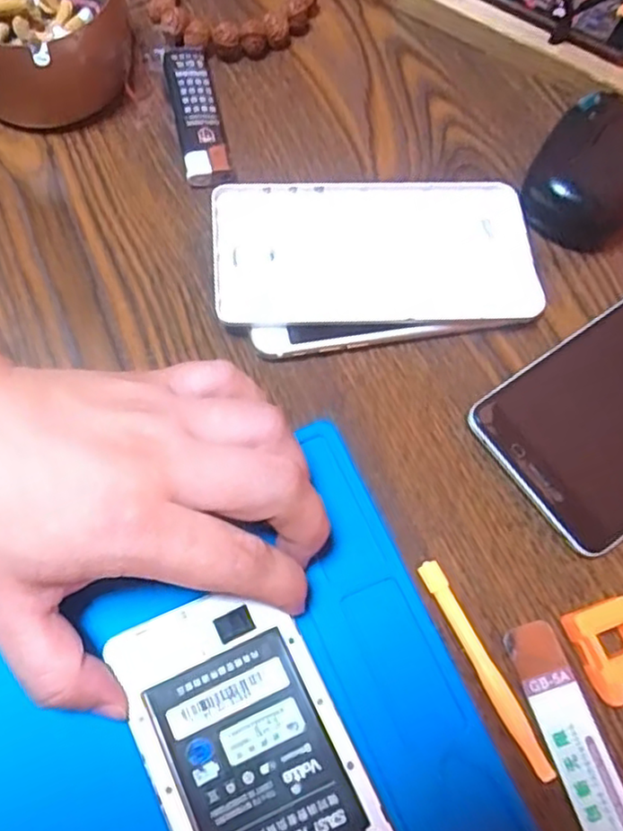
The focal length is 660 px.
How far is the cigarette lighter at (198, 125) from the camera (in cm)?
33.2
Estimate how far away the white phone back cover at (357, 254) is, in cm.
30.5
